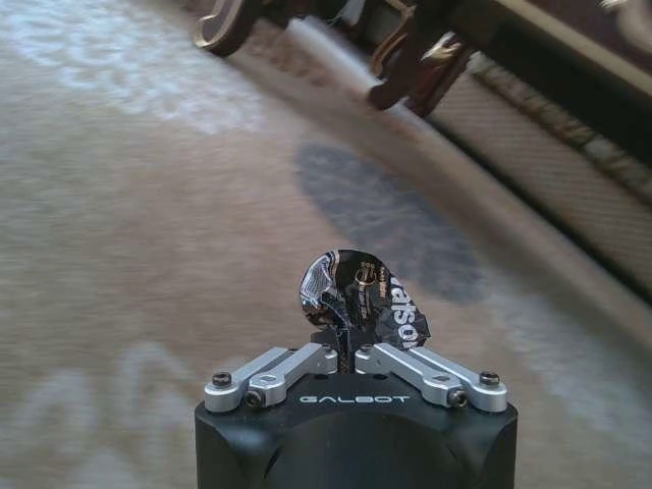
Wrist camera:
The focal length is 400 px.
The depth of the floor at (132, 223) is 30.8 cm.
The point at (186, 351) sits 25.0 cm from the camera.
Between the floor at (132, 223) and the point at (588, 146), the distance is 144.7 cm.
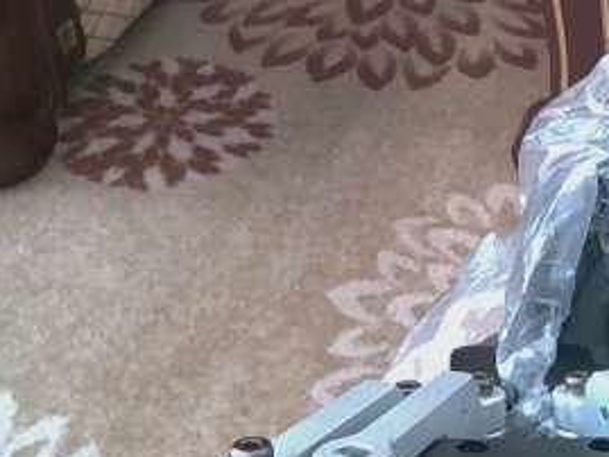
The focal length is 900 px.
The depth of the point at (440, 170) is 86.2 cm.
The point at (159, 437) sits 68.0 cm from the camera.
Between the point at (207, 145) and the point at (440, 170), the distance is 23.3 cm.
